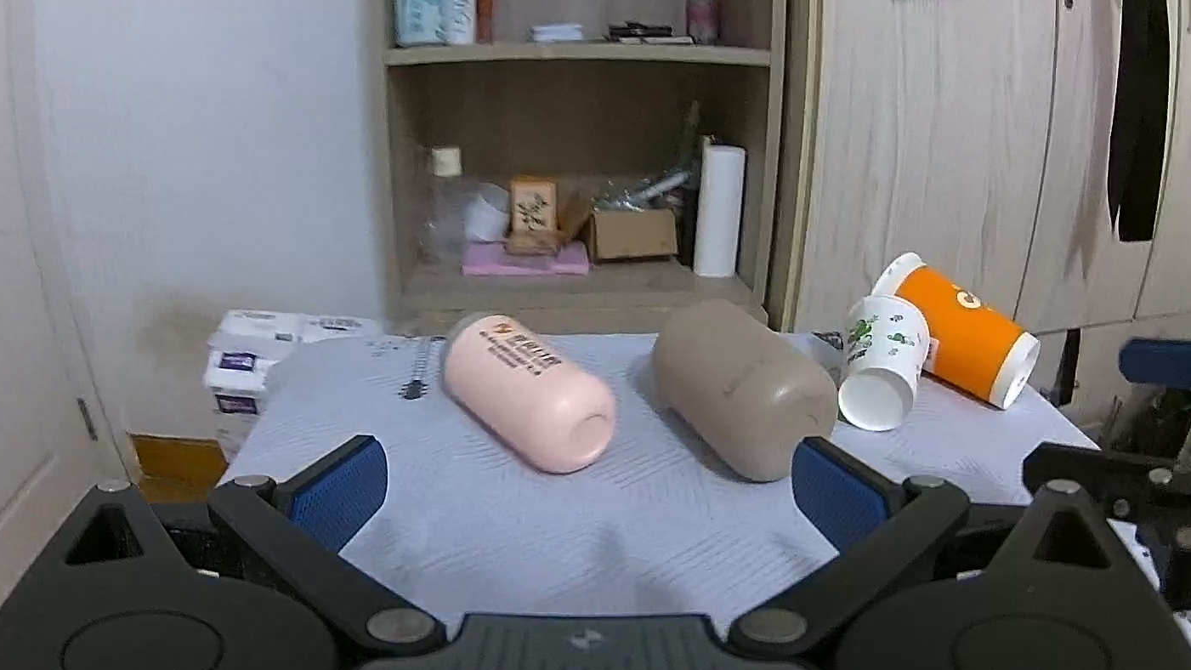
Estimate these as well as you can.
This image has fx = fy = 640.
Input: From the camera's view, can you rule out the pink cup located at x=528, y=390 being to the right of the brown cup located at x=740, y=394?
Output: Yes
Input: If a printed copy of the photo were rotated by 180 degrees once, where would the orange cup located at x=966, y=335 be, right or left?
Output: Left
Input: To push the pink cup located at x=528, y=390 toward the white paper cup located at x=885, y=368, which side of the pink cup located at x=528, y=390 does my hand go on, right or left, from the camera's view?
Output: Left
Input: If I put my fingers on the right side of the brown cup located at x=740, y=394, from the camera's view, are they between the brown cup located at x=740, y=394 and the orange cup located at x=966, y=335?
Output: Yes
